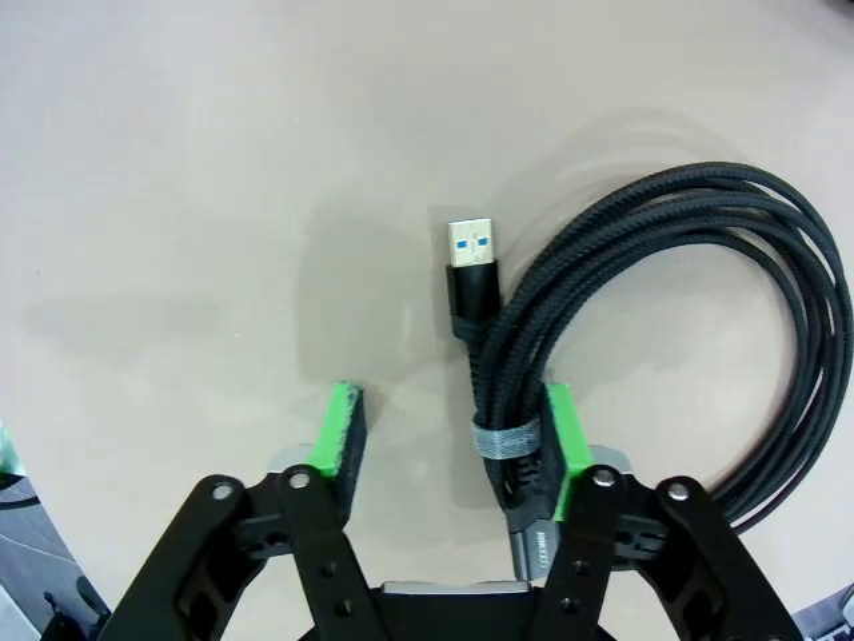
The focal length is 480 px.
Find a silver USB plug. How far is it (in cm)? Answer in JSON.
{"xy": [471, 247], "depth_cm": 12.8}
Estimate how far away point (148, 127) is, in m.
0.12
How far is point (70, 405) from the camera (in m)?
0.15
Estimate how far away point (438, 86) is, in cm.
11.9
